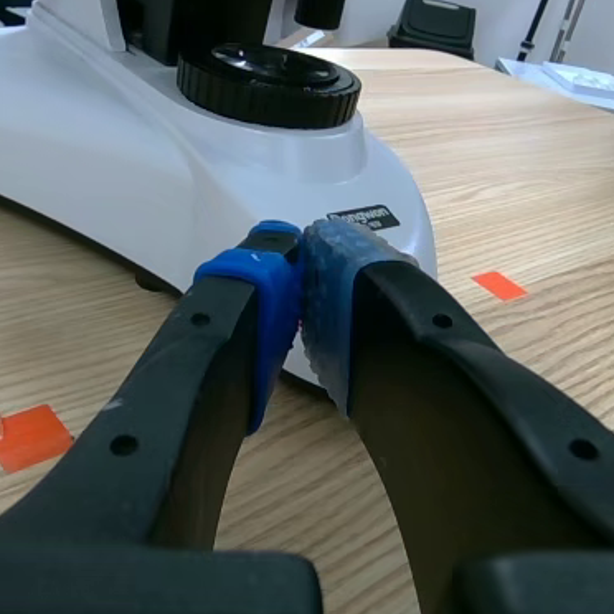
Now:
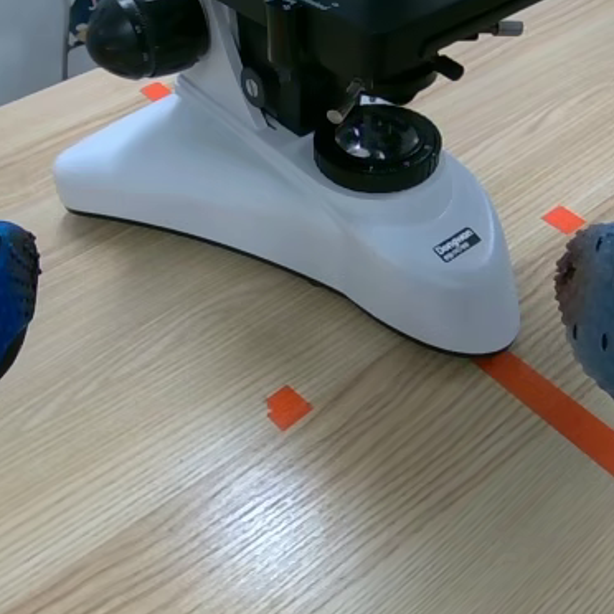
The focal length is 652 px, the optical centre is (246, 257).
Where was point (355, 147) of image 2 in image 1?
[237, 63]
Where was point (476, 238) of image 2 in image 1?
[393, 220]
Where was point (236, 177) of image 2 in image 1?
[62, 98]
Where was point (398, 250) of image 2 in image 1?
[272, 205]
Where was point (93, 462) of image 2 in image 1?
out of view
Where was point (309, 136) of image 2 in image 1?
[180, 67]
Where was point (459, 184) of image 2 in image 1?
[377, 158]
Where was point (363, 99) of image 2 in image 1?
[264, 39]
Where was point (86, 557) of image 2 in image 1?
out of view
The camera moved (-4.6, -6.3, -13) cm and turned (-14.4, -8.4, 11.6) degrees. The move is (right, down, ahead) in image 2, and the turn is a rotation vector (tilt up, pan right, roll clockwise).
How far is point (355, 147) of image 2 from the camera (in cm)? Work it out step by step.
In image 1: (237, 63)
Lens distortion: small
Without the rotation = (237, 63) rotated by (14.4, 8.4, -11.6) degrees = (276, -138)
Shift in y = -138 − 147 = -285 px
Pixels from centre = -138 − 257 = -395 px
Depth = (focal length × move down − pixels from centre × move ahead) ÷ shift = (652 × (-6.3) − (-395) × (-13)) ÷ (-285) = (-4107.6 − 5135) ÷ (-285) = -9242.6 ÷ (-285) = 32.4 cm
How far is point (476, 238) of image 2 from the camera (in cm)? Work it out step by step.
In image 1: (393, 220)
Lens distortion: small
Without the rotation = (393, 220) rotated by (14.4, 8.4, -11.6) degrees = (479, 2)
Shift in y = 2 − 238 = -236 px
Pixels from centre = 2 − 257 = -255 px
Depth = (focal length × move down − pixels from centre × move ahead) ÷ shift = (652 × (-6.3) − (-255) × (-13)) ÷ (-236) = (-4107.6 − 3315) ÷ (-236) = -7422.6 ÷ (-236) = 31.5 cm
